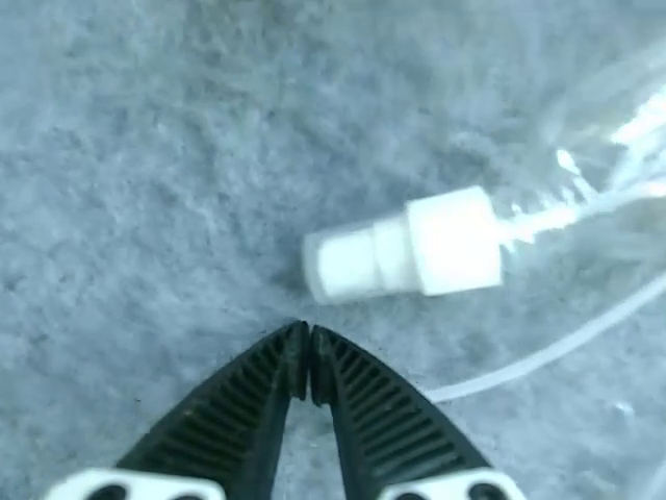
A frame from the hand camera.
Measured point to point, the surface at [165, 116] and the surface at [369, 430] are 3 in apart.
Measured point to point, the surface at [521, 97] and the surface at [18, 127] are 5 in apart.
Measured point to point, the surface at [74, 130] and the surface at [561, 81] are 5 in apart.
